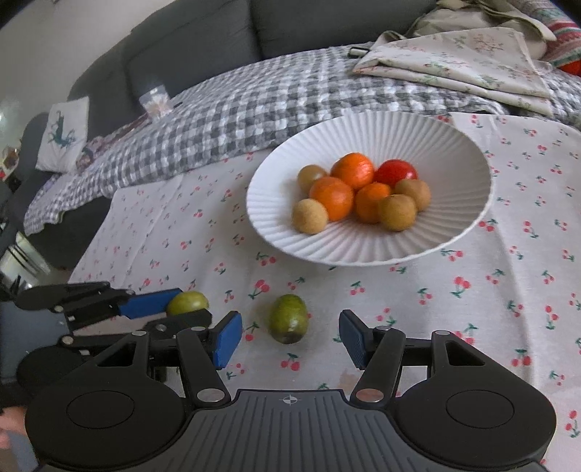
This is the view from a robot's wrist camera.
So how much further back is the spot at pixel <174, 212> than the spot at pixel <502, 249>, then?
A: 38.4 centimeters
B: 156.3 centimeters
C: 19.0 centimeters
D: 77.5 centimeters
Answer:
C
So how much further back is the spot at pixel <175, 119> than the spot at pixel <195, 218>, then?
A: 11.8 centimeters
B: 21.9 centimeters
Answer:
A
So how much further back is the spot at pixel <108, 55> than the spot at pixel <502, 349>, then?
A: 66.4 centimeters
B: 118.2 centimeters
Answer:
A
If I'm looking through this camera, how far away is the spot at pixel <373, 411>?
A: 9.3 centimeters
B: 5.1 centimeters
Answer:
B
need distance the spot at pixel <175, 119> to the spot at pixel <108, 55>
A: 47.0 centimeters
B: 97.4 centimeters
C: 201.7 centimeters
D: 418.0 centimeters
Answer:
B
